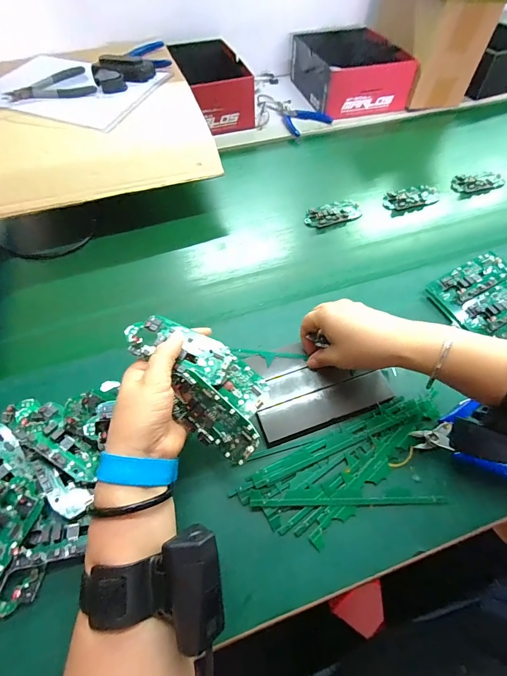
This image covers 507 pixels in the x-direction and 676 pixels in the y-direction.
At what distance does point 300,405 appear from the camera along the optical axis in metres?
0.37

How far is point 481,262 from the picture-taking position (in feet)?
1.52

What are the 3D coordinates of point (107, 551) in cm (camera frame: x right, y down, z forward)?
(-10.2, 14.9, 24.0)

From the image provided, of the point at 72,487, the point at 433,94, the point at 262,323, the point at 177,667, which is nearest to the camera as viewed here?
the point at 177,667

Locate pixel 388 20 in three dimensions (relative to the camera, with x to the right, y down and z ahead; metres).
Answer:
(0.291, -0.684, 0.738)

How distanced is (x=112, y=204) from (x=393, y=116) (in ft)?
2.05

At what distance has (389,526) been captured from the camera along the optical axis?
0.32m

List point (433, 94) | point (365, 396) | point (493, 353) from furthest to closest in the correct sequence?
point (433, 94) > point (365, 396) > point (493, 353)

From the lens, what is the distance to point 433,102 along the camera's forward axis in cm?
73.3

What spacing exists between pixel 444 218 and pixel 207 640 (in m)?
0.63

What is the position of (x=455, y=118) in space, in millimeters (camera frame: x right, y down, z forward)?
(449, -489, 763)

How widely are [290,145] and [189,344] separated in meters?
0.59

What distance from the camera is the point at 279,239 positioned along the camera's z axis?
533 millimetres

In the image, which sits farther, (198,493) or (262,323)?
(262,323)

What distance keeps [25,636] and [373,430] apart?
13.79 inches

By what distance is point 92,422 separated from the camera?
0.33m

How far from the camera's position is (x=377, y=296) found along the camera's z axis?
467 mm

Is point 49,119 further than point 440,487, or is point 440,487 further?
point 49,119

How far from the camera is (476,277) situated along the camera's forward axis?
449 millimetres

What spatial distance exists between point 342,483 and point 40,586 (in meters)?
0.28

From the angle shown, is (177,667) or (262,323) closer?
(177,667)

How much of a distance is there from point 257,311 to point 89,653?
35.0 cm

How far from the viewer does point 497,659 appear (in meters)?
0.33
